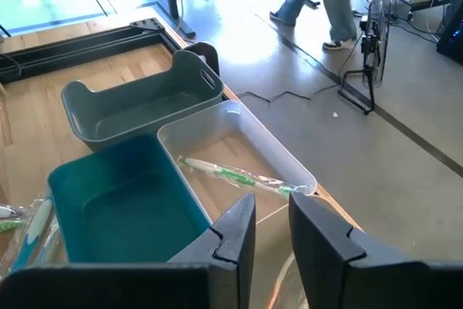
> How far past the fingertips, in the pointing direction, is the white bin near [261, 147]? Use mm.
271 millimetres.
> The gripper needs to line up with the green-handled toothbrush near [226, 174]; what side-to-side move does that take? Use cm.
4.2 centimetres left.
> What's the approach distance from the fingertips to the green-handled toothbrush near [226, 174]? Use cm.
24.2 centimetres.
